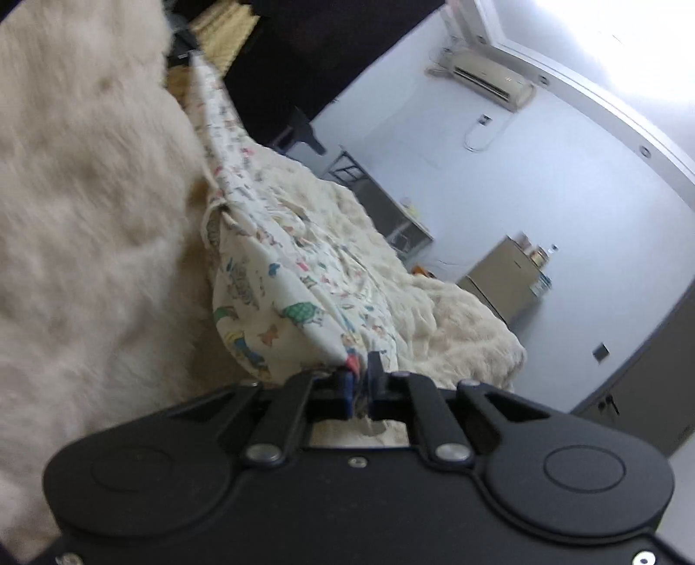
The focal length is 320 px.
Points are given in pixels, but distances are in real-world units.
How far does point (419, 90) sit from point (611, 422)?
318.5 cm

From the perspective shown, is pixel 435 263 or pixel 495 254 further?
pixel 435 263

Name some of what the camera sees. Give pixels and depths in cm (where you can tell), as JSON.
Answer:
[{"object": "blanket", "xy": [87, 217]}, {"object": "air conditioner", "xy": [486, 73], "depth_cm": 220.4}]

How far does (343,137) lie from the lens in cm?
272.2

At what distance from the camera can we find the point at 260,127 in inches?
85.21

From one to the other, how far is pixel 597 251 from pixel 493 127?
4.279 ft

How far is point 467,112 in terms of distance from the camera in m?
2.408

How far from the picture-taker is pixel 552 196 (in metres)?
1.892

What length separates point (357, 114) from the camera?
2.604 meters

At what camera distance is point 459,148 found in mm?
2374

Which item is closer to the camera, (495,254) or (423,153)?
(495,254)

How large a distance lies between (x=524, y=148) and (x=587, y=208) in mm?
680

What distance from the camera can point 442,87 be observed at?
2590 millimetres

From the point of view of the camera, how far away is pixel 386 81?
97.16 inches

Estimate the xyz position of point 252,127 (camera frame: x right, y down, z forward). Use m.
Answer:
(-0.799, -1.178, 2.127)

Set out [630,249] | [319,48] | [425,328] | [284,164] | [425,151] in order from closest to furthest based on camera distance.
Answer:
[425,328], [284,164], [630,249], [319,48], [425,151]

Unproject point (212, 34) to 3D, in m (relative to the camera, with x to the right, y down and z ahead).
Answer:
(-0.697, -1.189, 1.065)

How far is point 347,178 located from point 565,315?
203.7 cm
